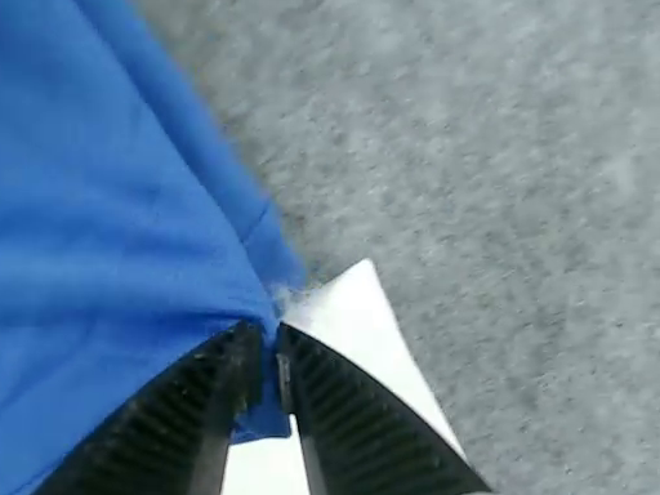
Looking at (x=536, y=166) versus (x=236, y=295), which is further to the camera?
(x=536, y=166)

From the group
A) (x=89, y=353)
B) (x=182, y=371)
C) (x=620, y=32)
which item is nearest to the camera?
(x=182, y=371)

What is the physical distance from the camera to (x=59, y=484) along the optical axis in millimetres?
83

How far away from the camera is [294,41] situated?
15.9 centimetres

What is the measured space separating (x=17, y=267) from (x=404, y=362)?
0.11 meters

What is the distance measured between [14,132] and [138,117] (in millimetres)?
28

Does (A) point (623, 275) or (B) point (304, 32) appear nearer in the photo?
(B) point (304, 32)

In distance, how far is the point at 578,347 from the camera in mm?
220

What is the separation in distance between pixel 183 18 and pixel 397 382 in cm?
12.2

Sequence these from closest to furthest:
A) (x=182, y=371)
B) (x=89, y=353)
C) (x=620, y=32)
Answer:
(x=182, y=371) < (x=89, y=353) < (x=620, y=32)

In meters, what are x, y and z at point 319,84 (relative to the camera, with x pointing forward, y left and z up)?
(0.164, 0.003, 0.045)

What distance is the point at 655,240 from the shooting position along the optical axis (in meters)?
0.21

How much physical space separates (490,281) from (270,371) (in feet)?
0.30

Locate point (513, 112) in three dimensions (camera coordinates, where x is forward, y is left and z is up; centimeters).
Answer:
(18.3, -5.6, 4.1)

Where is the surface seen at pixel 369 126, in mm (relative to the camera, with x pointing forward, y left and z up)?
(172, -11, 35)

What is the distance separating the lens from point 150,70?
146mm

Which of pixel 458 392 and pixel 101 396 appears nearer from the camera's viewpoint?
pixel 101 396

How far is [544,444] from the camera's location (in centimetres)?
23.2

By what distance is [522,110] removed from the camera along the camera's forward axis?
184 millimetres

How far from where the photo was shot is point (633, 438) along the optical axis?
24.3 cm

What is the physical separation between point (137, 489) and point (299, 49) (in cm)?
11.9

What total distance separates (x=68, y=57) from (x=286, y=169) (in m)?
0.06

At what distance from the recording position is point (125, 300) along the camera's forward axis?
5.66 inches
